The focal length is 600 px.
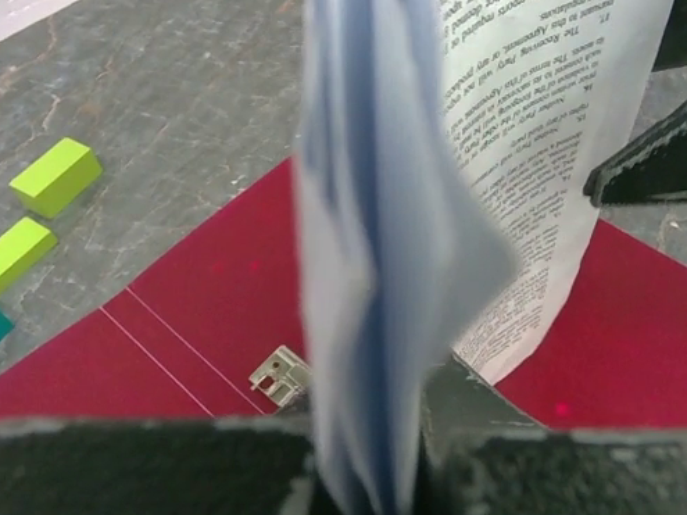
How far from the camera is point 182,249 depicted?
0.403 meters

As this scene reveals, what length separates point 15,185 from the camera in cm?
41.6

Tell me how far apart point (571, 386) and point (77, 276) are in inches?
12.11

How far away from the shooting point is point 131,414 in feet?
1.117

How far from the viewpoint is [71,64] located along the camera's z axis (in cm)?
52.6

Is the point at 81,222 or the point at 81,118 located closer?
the point at 81,222

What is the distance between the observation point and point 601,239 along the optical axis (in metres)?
0.375

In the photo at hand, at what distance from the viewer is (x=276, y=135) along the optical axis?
456mm

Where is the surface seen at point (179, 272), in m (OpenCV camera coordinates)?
(-0.102, 0.009, 0.392)

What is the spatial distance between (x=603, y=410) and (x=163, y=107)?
38.5 centimetres

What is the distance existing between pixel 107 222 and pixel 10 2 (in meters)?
0.284

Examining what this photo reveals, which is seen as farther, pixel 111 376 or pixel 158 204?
pixel 158 204

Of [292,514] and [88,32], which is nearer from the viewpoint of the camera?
[292,514]

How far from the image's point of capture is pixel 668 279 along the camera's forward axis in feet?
1.158

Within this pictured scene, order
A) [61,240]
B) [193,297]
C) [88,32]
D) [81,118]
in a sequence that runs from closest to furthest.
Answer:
[193,297] < [61,240] < [81,118] < [88,32]

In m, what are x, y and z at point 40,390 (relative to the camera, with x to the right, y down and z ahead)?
(-0.165, 0.073, 0.352)

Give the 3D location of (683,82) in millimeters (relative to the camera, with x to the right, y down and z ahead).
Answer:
(275, -141, 453)

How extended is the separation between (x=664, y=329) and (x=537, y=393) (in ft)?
0.290

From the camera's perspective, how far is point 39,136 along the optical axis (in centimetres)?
47.6

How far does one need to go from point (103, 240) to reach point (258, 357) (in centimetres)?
14.1

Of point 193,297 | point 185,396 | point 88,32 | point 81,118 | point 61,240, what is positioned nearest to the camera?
point 185,396

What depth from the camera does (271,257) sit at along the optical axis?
39.2cm

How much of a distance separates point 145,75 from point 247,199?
17.2 centimetres
